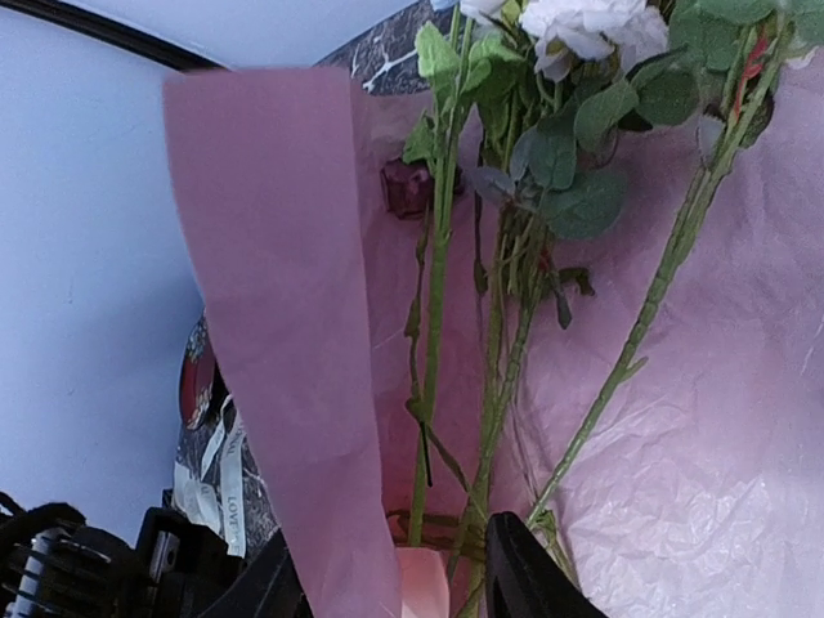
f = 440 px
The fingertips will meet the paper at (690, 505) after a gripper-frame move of 11.9 cm right, 4.7 cm down and 3.2 cm forward.
